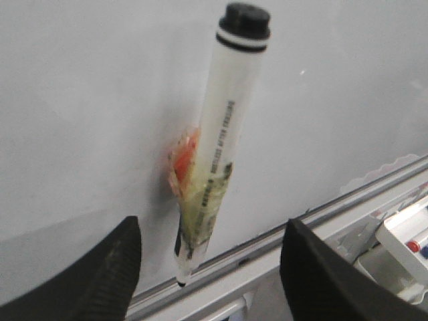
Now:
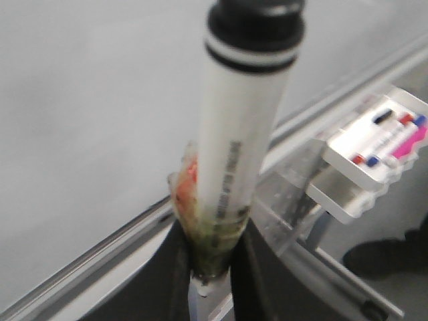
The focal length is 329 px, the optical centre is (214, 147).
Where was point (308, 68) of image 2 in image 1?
[386, 147]
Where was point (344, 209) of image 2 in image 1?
hidden
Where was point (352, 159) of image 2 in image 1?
[407, 244]
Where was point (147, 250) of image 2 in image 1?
[208, 295]
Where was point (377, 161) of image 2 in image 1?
out of view
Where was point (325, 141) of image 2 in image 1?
[381, 220]
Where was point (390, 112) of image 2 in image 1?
out of view
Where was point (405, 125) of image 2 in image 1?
out of view
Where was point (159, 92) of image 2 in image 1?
[270, 148]
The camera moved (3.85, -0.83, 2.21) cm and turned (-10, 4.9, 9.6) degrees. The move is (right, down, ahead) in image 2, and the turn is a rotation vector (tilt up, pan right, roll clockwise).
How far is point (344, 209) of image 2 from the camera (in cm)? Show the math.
Same point in image 1: hidden, so can't triangulate
Estimated depth ~ 49.1 cm
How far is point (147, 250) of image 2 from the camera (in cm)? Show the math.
Same point in image 1: (208, 295)
Lens distortion: small
Without the rotation = (208, 295) rotated by (10, -4.9, -9.6) degrees = (200, 232)
Shift in x = 200 - 147 = 53 px
Pixels from centre = 200 - 214 = -14 px
Depth = (focal length * move right - pixels from centre * move ahead) / shift = (329 * 3.85 - (-14) * 2.21) / 53 = (1266.65 - (-30.94)) / 53 = 1297.59 / 53 = 24.5 cm
